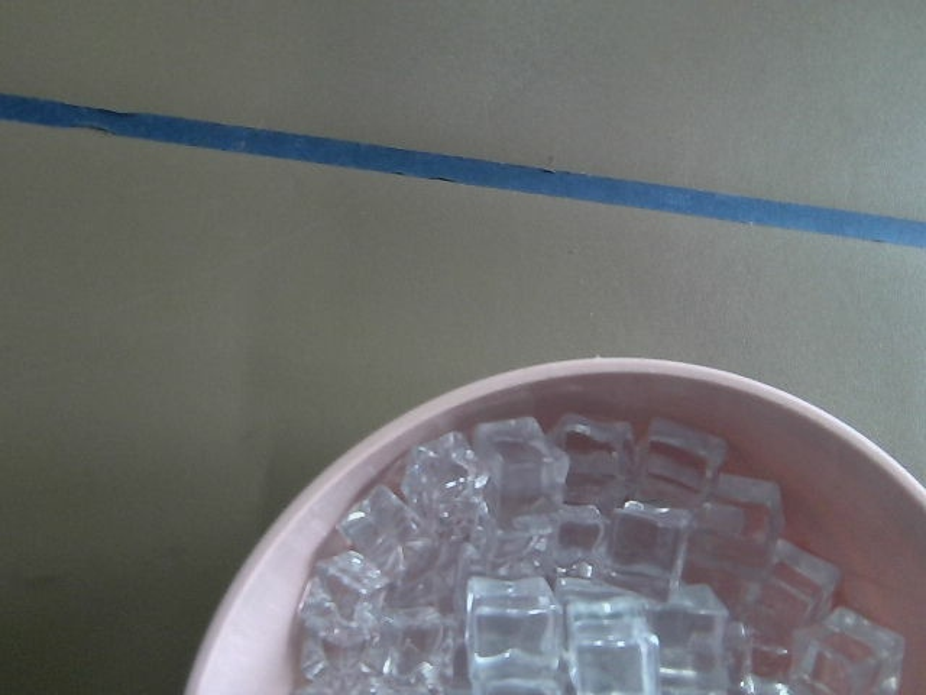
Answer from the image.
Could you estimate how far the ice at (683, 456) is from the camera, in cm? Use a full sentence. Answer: Seen from the camera, the ice at (683, 456) lies at a depth of 20 centimetres.
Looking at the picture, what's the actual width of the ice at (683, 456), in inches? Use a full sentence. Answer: In reality, the ice at (683, 456) is 1 inch wide.
